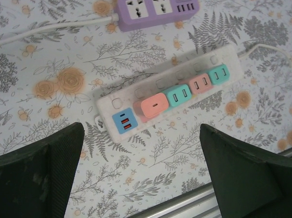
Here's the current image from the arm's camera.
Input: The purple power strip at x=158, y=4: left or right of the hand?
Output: Right.
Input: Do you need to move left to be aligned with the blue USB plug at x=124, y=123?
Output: Yes.
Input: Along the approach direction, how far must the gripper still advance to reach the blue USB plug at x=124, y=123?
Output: 9.0cm.
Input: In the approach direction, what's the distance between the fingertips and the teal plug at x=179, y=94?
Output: 11.6cm.
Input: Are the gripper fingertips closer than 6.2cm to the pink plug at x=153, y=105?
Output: No.
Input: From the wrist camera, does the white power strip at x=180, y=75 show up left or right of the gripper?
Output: Right.
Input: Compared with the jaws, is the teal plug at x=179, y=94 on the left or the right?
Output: Right.
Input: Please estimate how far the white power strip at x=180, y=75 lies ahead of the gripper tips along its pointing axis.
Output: 17.8cm.
